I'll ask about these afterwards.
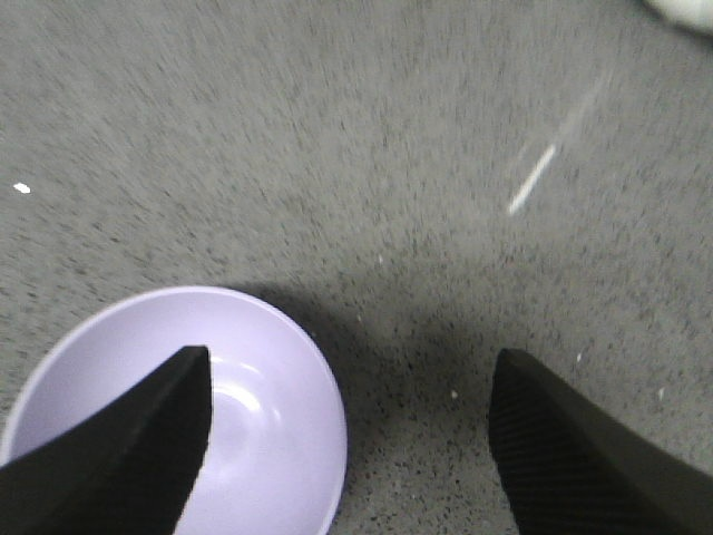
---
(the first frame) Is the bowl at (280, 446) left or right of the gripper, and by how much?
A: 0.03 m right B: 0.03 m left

B

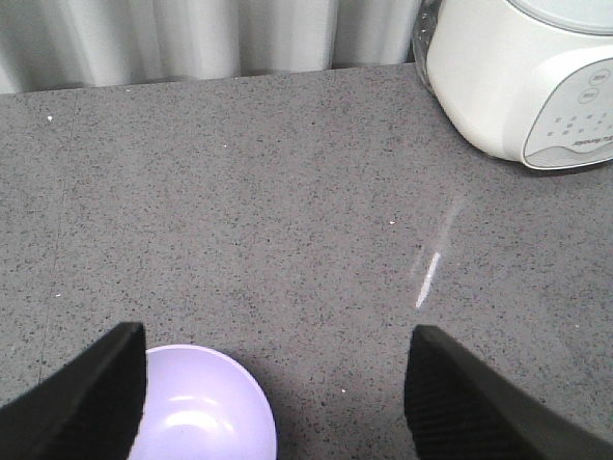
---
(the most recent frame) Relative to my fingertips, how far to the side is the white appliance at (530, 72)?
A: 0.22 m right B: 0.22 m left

A

